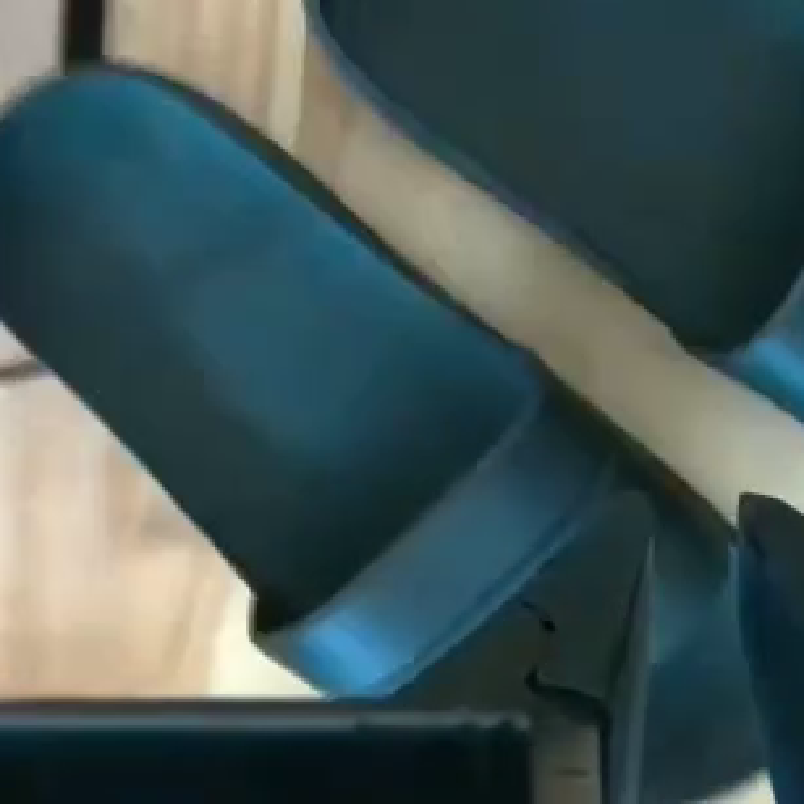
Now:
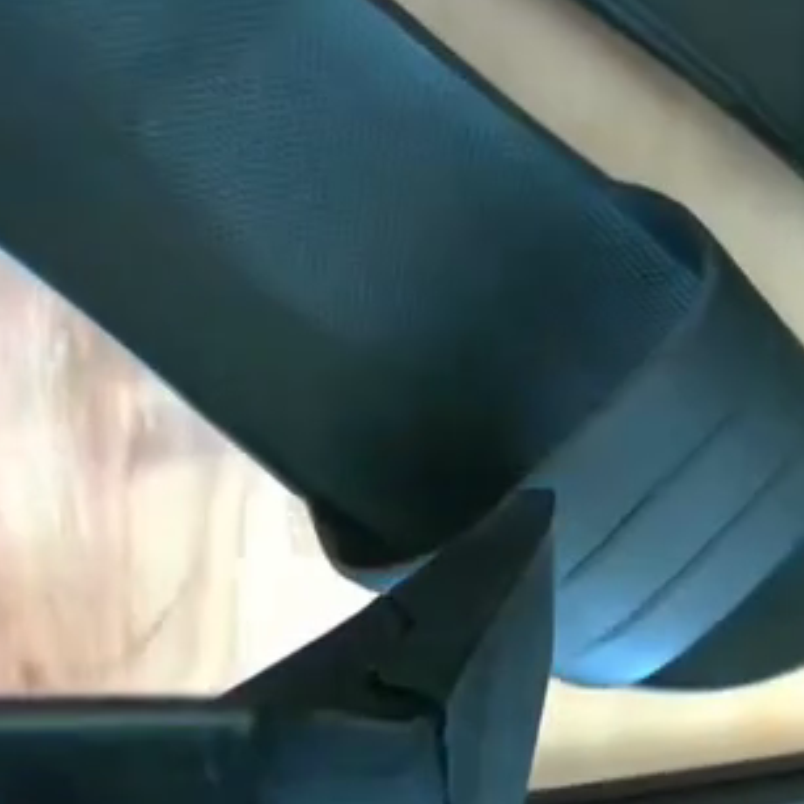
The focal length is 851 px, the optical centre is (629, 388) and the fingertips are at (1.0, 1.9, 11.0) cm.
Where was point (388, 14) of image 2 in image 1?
[342, 224]
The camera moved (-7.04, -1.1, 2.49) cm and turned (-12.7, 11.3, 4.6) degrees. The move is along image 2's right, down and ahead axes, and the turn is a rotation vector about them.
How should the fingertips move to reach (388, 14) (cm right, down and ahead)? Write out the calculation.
Same point in image 1: (342, 224)
Lens distortion: small
Corrected for the turn = (342, 224) rotated by (12.7, -11.3, -4.6) degrees = (85, 24)
Disparity in x = 85 - 388 = -303 px
Pixels from centre = 85 - 629 = -544 px
Depth = (focal length × move right - pixels from centre × move ahead) / disparity = (851 × (-7.04) - (-544) × 2.49) / (-303) = (-5991.04 - (-1354.56)) / (-303) = -4636.48 / (-303) = 15.3 cm
Right of the camera = (x - centre x) × depth / focal length = (388 - 629) × 15.3 / 851 = -4.3 cm
Down from the camera = (y - centre y) × depth / focal length = (14 - 388) × 15.3 / 851 = -6.7 cm
Offset = (right, down, depth) - fingertips = (-4.3, -6.7, 15.3) - (1.0, 1.9, 11.0) = (-5.3, -8.6, 4.3) cm
If I closed now, would that point be between the fingertips? no
